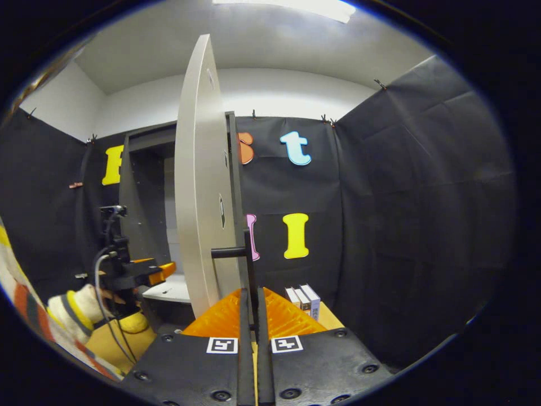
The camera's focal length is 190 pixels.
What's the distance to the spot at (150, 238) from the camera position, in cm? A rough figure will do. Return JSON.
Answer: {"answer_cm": 44}
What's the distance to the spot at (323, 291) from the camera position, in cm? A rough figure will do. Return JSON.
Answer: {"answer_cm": 90}
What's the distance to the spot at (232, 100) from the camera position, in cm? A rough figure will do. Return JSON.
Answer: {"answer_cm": 115}
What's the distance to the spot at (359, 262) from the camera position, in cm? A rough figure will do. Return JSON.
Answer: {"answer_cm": 81}
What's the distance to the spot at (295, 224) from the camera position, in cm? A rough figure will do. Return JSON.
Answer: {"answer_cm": 93}
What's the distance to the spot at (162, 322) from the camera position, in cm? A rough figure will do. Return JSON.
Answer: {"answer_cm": 35}
